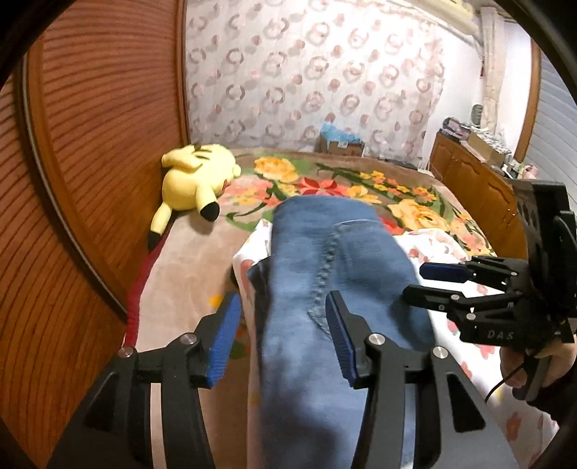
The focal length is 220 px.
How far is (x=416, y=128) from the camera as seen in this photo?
1.591m

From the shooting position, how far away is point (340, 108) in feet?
5.205

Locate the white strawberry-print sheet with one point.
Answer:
(480, 364)

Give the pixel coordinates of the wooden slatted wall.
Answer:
(90, 144)

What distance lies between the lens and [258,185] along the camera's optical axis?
0.892 metres

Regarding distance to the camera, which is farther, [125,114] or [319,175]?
[319,175]

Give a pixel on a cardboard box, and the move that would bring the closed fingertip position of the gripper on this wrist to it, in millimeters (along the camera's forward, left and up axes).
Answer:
(341, 146), offset (1454, -450, 780)

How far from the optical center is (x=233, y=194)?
0.804 m

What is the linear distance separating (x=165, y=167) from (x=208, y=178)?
0.645 ft

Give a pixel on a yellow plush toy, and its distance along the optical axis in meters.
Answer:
(195, 177), 0.650 meters

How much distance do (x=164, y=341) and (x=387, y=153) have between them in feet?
6.978

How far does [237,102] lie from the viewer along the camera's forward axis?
5.054 feet

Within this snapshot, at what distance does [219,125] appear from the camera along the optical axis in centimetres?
166.7

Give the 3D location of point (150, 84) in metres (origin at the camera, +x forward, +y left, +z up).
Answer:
(0.497, 0.432, 0.515)

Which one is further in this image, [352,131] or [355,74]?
[352,131]

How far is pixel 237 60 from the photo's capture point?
1289 mm

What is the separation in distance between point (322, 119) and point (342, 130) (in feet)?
0.647

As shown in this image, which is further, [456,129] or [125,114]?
[456,129]

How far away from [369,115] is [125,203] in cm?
188.9

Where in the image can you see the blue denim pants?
(321, 294)

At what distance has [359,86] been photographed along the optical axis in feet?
4.706

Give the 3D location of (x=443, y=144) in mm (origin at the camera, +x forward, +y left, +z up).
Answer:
(1568, -1523, 930)
